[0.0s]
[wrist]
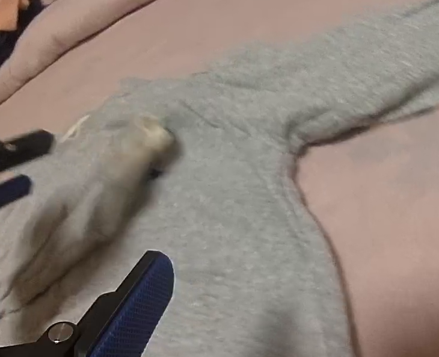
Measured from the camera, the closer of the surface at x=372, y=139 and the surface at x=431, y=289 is the surface at x=431, y=289.
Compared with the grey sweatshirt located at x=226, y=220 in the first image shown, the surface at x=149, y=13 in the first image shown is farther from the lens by 32.3 cm.
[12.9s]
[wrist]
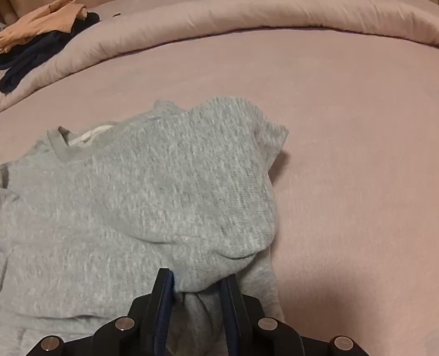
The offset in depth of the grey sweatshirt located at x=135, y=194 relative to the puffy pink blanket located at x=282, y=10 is -21.6 cm.
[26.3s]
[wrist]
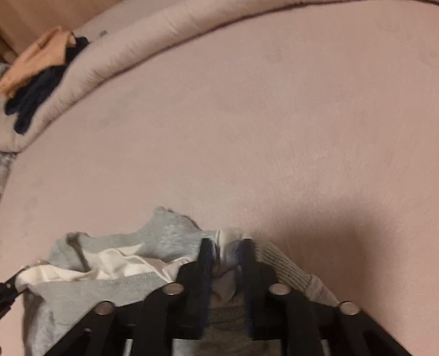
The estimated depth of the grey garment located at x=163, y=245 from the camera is 17.9 cm.
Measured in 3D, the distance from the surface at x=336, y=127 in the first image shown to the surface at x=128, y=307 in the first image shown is 18.1 cm.
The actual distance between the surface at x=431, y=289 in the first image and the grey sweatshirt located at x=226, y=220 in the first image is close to 13.5 cm.
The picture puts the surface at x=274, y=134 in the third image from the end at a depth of 24.1 cm.
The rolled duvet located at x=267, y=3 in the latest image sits 30.4 cm from the camera.
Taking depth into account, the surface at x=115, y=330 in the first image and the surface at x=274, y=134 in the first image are 18.1 cm apart.
